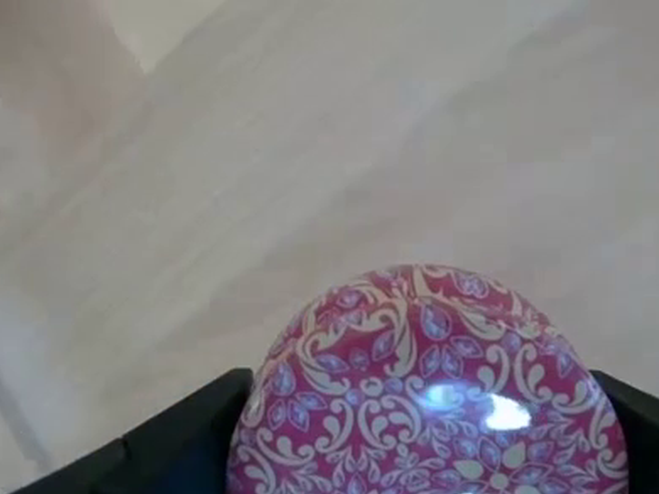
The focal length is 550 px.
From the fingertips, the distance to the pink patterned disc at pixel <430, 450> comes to 3.1 centimeters.
